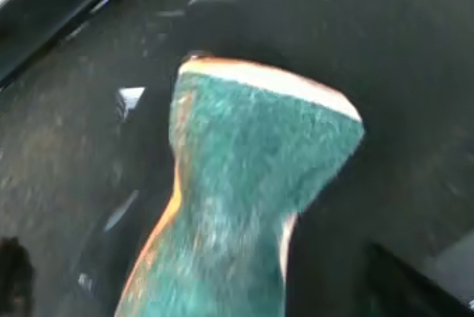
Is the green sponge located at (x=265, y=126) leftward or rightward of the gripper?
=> right
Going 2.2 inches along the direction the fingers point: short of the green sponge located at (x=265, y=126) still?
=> No.
